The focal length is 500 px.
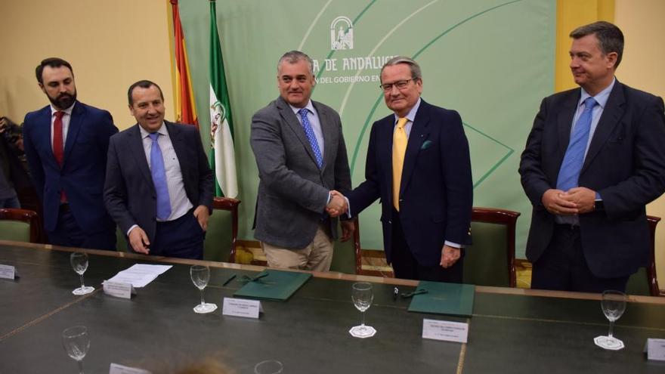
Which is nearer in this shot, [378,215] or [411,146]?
[411,146]

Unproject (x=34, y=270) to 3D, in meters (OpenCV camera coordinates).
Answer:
(-1.33, 0.37, 2.25)

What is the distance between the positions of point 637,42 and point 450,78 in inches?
46.9

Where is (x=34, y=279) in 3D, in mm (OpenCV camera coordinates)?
(-1263, 394, 2137)

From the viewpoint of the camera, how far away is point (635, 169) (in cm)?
204

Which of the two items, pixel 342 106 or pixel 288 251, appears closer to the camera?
pixel 288 251

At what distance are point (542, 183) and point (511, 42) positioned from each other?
5.58 feet

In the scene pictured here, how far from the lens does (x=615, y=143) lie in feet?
6.57

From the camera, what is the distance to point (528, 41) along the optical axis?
344 cm

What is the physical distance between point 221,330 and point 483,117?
2.66 metres

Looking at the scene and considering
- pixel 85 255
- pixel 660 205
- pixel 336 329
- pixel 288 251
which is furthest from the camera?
pixel 660 205

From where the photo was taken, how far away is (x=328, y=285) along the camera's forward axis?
1952 mm

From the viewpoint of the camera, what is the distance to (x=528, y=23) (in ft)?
11.2

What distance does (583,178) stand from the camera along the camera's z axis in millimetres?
2049

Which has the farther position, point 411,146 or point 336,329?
point 411,146

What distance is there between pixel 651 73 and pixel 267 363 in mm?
3248

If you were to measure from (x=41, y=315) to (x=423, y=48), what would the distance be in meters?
2.94

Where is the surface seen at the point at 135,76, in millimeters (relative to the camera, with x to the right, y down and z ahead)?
(-1809, -1014, 4633)

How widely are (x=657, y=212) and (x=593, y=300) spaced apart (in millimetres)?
2104

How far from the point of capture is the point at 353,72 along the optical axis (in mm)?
3875

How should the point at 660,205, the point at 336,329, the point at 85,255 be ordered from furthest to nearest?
the point at 660,205
the point at 85,255
the point at 336,329

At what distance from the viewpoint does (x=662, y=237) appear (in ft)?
11.1

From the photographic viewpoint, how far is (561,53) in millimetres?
3406
